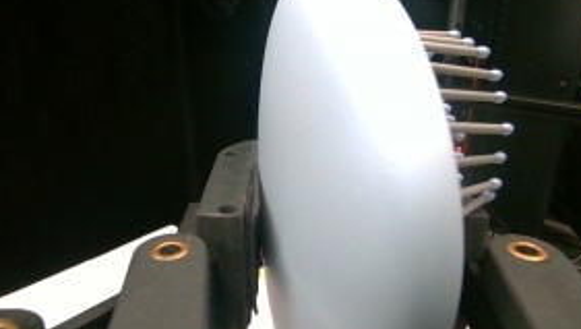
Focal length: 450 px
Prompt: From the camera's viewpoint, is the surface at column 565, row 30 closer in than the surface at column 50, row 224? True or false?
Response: False.

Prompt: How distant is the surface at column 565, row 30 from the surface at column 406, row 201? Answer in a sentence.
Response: The straight-line distance between the surface at column 406, row 201 and the surface at column 565, row 30 is 1587 millimeters.

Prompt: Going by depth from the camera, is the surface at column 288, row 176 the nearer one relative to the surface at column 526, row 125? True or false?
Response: True.

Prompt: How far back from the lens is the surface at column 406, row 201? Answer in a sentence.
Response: Measured from the camera, the surface at column 406, row 201 is 61 millimeters away.

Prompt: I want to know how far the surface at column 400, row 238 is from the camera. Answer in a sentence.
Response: The camera's distance to the surface at column 400, row 238 comes out to 61 millimeters.

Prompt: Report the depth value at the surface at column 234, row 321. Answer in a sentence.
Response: The image puts the surface at column 234, row 321 at a depth of 82 millimeters.

